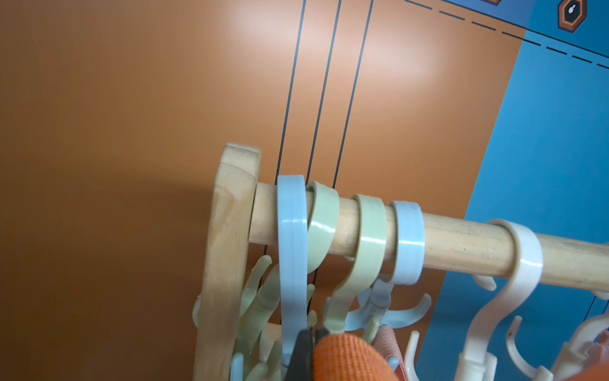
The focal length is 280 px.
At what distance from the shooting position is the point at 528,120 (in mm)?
370

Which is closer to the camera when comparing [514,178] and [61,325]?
[61,325]

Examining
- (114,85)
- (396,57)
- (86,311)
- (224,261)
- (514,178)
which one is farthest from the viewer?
(514,178)

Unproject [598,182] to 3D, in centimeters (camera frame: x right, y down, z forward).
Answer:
(45.5, -1.2, 41.6)

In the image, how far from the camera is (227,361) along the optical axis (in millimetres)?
143

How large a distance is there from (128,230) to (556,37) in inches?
22.56

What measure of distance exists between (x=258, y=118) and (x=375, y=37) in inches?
6.26

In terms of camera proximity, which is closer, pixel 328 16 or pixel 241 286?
pixel 241 286

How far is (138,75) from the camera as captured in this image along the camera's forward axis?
29.6 cm

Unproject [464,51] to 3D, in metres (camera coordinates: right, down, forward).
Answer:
(0.195, -0.158, 0.332)

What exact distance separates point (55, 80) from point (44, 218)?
14.1 centimetres

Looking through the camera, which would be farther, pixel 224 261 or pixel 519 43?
pixel 519 43

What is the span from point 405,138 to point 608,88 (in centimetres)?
30.7

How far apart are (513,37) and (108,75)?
0.466 m

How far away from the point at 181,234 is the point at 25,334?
0.725 ft

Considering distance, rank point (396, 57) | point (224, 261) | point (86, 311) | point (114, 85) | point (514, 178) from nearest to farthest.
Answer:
point (224, 261) → point (114, 85) → point (396, 57) → point (86, 311) → point (514, 178)

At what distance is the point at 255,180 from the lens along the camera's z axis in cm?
12.5

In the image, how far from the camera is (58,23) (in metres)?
0.276

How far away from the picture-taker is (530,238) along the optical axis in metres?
0.154

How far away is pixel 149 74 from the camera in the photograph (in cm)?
29.7

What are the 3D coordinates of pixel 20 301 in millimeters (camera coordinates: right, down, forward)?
(-333, 122, 346)

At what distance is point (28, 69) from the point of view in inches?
11.14

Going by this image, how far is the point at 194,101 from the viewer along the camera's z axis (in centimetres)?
30.9
